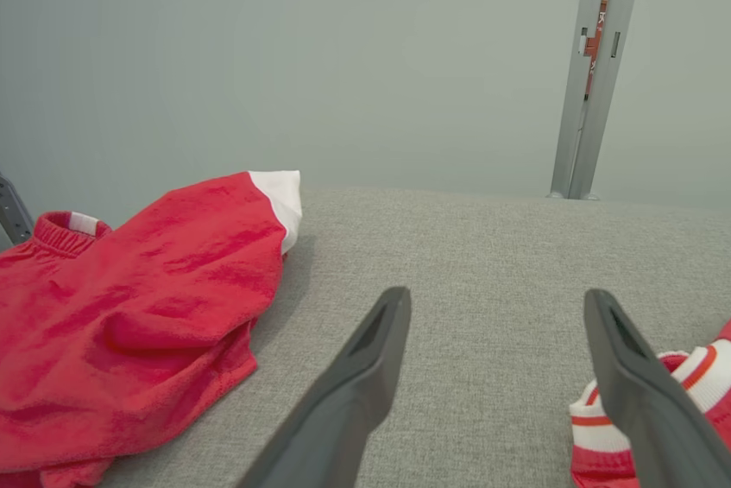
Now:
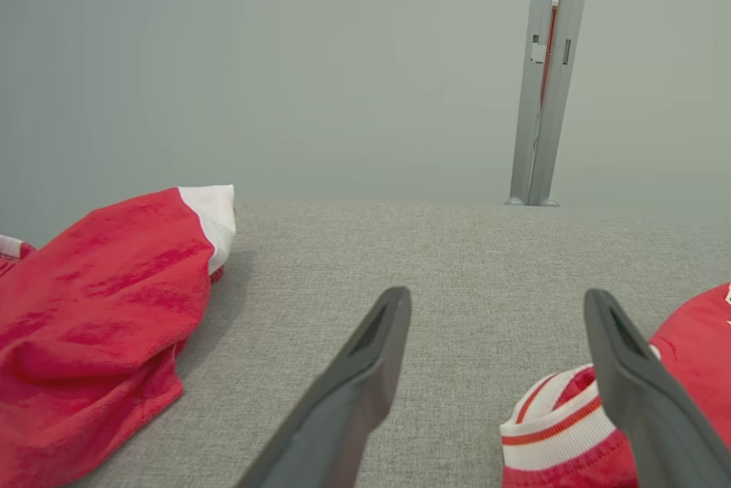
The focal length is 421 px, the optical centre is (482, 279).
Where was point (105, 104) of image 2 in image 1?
[164, 93]
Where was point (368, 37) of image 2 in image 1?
[417, 29]
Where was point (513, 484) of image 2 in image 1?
[585, 464]
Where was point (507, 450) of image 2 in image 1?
[578, 431]
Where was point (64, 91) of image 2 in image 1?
[125, 80]
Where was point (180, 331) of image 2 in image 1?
[256, 308]
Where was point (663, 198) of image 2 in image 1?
[708, 196]
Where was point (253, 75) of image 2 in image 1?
[304, 66]
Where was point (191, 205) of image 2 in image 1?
[261, 188]
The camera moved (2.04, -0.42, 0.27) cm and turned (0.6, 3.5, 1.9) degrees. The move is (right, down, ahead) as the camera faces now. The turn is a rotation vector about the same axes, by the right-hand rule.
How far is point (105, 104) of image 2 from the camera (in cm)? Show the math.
Match in image 1: (164, 93)
Lens distortion: too large to triangulate
Depth by eye ≈ 60.6 cm
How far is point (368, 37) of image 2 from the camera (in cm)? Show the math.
Match in image 1: (417, 29)
Lens distortion: small
With the camera's turn undone = (417, 29) rotated by (-0.6, -3.5, -1.9) degrees = (383, 35)
Disparity in x = 383 − 368 = 15 px
Pixels from centre = 383 − 482 = -99 px
Depth = (focal length × move right − pixels from centre × move ahead) ÷ disparity = (421 × 2.04 − (-99) × 0.27) ÷ 15 = (858.84 − (-26.73)) ÷ 15 = 885.57 ÷ 15 = 59.0 cm
